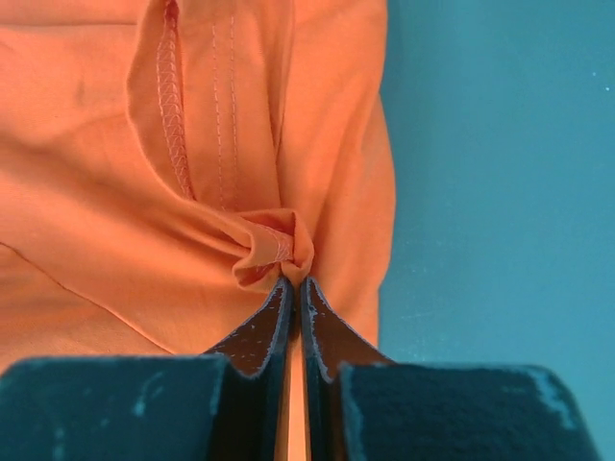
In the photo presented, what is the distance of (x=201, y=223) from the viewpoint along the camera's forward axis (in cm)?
15.8

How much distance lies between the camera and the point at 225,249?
0.157 metres

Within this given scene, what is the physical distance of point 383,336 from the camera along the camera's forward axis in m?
0.174

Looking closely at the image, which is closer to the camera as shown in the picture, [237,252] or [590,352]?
[237,252]

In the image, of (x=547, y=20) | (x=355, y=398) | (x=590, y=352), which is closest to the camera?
(x=355, y=398)

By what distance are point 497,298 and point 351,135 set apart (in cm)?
10.1

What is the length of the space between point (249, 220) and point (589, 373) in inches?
7.08

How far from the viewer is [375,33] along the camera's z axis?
0.466 feet

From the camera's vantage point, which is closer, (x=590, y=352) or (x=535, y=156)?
(x=535, y=156)

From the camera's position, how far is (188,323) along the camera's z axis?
0.540 ft

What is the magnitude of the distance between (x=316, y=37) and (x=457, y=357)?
0.506 feet

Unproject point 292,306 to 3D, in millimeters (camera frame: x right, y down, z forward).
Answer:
(-4, 22, 112)

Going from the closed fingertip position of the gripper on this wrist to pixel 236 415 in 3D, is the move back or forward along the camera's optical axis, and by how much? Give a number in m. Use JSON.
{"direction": "back", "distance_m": 0.112}

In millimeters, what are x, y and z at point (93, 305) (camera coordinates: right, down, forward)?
(-96, 32, 167)

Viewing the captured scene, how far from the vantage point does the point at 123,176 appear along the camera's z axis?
15.7 centimetres

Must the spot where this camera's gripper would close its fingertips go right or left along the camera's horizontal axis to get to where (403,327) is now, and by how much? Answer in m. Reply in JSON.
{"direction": "right", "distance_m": 0.048}

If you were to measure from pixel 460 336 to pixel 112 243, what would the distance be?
16.1cm

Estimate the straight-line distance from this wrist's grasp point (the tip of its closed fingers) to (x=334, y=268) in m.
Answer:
0.019

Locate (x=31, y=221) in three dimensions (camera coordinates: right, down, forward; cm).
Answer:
(-11.8, -0.5, 15.8)

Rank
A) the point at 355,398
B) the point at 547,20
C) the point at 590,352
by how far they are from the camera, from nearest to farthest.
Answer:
the point at 355,398 → the point at 547,20 → the point at 590,352

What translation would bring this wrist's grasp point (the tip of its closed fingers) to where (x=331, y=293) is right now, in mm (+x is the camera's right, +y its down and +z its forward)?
(14, 5, 11)

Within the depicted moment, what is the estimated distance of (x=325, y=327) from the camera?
0.307ft

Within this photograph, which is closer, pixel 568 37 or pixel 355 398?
pixel 355 398

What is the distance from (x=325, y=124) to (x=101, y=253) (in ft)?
0.359

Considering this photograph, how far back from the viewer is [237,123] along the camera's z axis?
15.2 centimetres

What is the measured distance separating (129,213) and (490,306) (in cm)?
16.6

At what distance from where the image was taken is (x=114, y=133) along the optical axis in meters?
0.155
